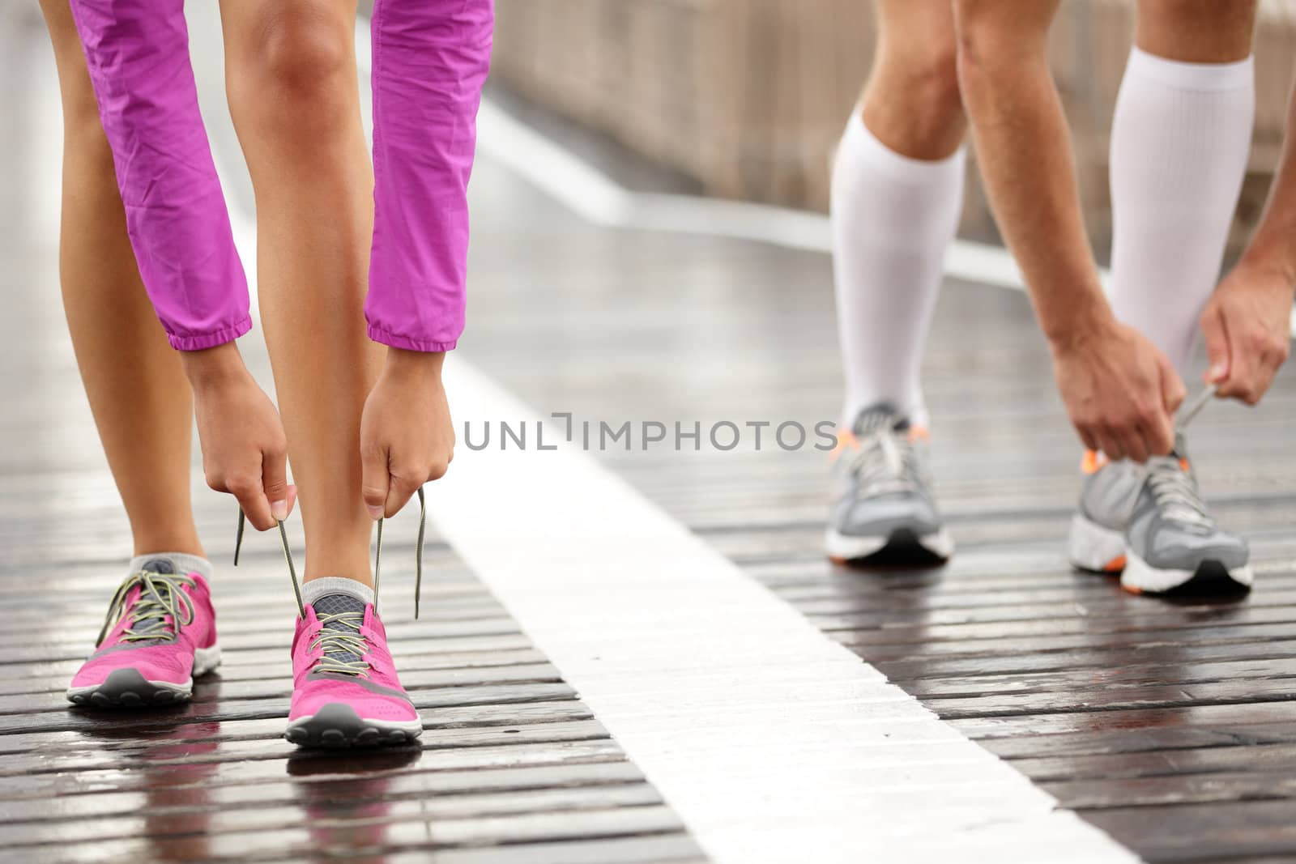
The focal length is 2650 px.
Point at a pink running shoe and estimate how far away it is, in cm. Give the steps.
Location: (347, 660)
Endpoints: (354, 745), (380, 520)
Size in pixels = sqrt((380 - 354)^2 + (745 - 520)^2) = 226 px
True size ≈ 15.9 cm
Depth = focal length * true size / size in pixels = 2650 * 15.9 / 226 = 186.4 cm
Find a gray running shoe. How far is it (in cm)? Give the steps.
Location: (883, 491)
Endpoints: (872, 406), (891, 550)
Size in pixels = sqrt((891 - 872)^2 + (550 - 406)^2) = 145 px
True size ≈ 13.1 cm
Depth = focal length * true size / size in pixels = 2650 * 13.1 / 145 = 239.4 cm
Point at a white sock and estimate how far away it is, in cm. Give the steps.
Location: (1176, 190)
Endpoints: (1157, 346), (1191, 64)
Size in pixels = sqrt((1191 - 1157)^2 + (346 - 64)^2) = 284 px
True size ≈ 24.6 cm
Depth = focal length * true size / size in pixels = 2650 * 24.6 / 284 = 229.5 cm
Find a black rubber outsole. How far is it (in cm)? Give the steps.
Location: (345, 732)
Endpoints: (285, 729), (418, 738)
Size in pixels = sqrt((418 - 285)^2 + (738 - 729)^2) = 133 px
True size ≈ 9.1 cm
Depth = focal length * true size / size in pixels = 2650 * 9.1 / 133 = 181.3 cm
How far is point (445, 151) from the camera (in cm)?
182.3
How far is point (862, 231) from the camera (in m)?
2.49
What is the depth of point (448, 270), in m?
1.83
